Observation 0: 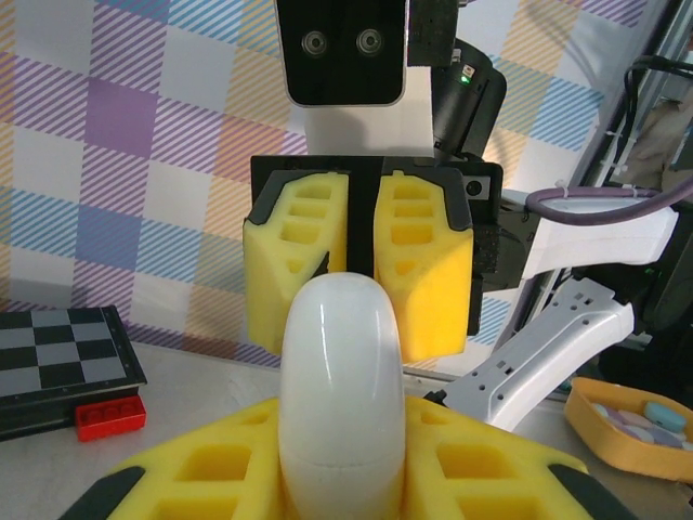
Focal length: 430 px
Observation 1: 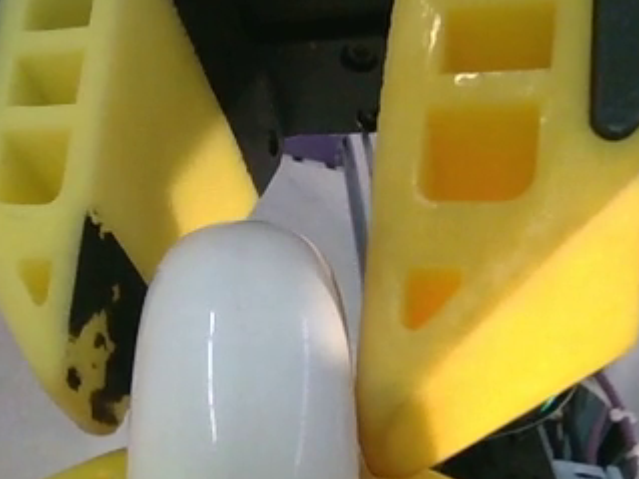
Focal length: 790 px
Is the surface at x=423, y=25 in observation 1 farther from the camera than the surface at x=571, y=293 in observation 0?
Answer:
no
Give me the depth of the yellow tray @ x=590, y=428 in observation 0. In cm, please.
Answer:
66.5
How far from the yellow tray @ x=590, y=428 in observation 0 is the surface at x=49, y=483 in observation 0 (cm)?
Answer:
72.2
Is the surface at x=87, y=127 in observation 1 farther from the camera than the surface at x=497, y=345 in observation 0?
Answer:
no
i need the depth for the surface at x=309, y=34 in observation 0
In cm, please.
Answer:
14.1
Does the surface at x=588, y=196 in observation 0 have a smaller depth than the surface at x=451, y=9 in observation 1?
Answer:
no
